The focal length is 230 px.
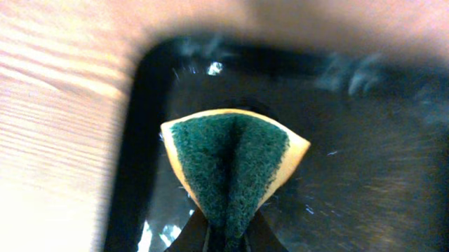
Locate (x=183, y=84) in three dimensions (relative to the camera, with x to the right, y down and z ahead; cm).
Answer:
(-2.9, -2.8, 15.3)

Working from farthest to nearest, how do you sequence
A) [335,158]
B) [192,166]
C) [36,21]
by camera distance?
[36,21], [335,158], [192,166]

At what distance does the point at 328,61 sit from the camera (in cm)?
14.7

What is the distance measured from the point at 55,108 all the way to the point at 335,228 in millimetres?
204

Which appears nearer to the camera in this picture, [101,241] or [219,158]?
[219,158]

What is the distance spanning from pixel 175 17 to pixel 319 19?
0.321ft

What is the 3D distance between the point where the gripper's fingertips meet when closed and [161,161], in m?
0.070

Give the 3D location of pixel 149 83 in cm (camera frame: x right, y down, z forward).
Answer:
(-5.2, -3.0, 15.5)

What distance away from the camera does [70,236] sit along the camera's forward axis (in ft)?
0.502

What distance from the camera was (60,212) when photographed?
0.507 ft

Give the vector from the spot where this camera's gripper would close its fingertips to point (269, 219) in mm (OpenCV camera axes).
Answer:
(28, 25, 48)

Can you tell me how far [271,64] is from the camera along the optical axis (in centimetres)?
15.0

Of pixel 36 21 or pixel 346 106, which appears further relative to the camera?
pixel 36 21

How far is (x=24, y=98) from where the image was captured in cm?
16.1

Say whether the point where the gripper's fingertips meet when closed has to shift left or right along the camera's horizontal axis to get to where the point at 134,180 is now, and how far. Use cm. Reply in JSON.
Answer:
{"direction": "left", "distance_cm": 6.0}

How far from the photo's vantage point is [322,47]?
0.148m

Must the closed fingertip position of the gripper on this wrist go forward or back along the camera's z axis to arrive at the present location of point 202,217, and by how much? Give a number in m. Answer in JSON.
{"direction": "back", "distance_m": 0.018}

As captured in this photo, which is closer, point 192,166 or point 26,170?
point 192,166

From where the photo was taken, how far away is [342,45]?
0.484 ft

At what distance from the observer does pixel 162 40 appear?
0.514 feet

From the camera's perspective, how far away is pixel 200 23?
0.510 feet

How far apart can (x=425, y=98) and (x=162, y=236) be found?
0.188 m

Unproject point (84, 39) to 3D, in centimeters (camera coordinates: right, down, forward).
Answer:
(-10.1, -6.2, 16.1)

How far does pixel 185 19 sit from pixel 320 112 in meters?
0.110

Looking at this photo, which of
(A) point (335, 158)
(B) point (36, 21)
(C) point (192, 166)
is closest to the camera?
(C) point (192, 166)

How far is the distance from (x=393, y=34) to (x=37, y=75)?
24.5cm

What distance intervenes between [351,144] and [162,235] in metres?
0.135
